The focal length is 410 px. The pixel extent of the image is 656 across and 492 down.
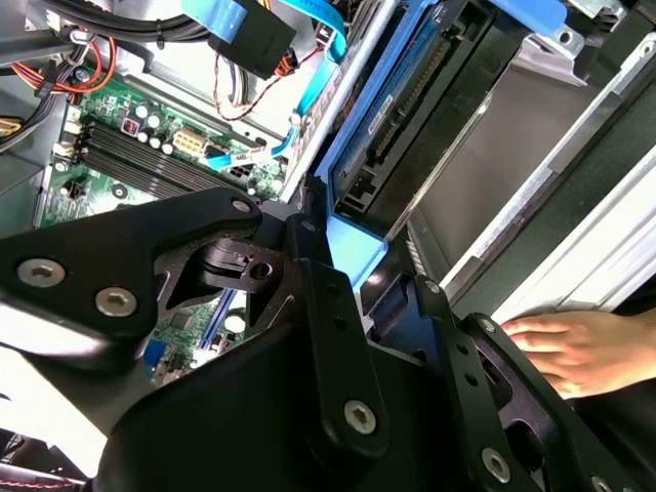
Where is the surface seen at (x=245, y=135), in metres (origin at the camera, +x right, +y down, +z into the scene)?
(-0.061, -0.081, 0.303)

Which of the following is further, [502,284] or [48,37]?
[48,37]

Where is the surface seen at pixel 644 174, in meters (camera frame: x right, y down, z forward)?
(0.267, -0.058, 0.337)

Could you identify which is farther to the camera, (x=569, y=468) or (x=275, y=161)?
(x=275, y=161)

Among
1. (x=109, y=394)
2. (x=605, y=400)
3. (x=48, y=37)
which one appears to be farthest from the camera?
(x=605, y=400)

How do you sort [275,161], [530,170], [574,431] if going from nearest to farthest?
1. [574,431]
2. [530,170]
3. [275,161]

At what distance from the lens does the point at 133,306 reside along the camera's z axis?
0.216 feet

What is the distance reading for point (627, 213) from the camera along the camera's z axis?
1.166ft

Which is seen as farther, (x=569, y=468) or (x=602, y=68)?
(x=602, y=68)

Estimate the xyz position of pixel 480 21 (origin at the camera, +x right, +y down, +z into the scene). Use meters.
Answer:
(0.043, -0.063, 0.113)

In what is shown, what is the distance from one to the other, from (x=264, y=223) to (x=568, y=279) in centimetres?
37.8

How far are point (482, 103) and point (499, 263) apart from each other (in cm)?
7.2

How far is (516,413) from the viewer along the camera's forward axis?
0.099 m

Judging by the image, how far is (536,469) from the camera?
3.49 inches

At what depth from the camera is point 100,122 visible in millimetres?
287

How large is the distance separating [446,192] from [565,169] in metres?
0.110

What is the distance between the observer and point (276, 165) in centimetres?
30.7

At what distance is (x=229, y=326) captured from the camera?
382 mm

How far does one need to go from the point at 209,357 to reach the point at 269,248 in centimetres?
32.6

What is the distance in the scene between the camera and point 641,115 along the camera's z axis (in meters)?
0.137

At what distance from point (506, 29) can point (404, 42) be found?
31mm

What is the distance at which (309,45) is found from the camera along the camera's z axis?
0.884ft

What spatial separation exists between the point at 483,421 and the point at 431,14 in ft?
0.375
